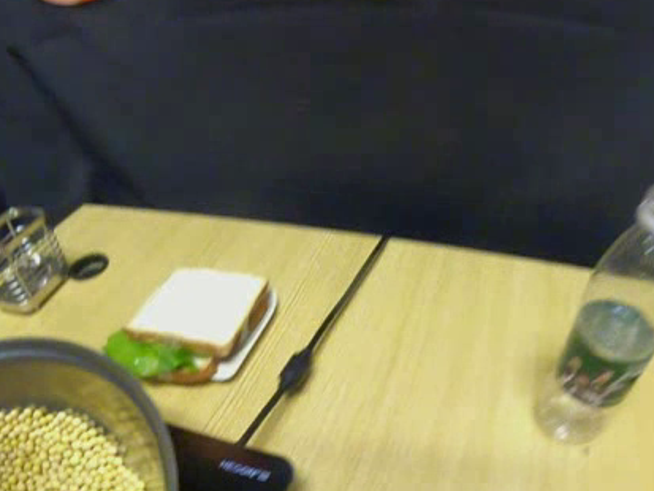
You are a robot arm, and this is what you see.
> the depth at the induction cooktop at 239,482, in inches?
12.3 inches
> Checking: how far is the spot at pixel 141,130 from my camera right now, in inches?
30.6 inches
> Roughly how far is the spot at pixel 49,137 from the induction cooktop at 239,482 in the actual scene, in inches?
32.9 inches
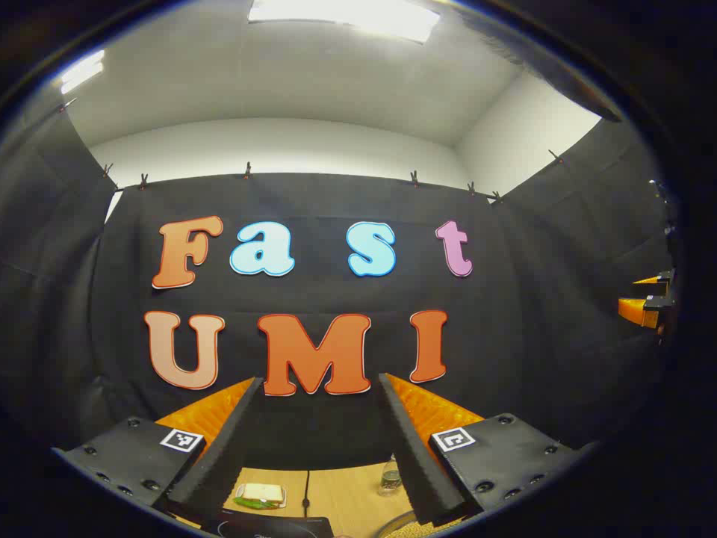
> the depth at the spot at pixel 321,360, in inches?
24.7 inches
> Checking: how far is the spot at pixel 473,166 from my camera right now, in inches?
90.2 inches
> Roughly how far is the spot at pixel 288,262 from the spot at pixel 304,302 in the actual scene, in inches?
5.8 inches
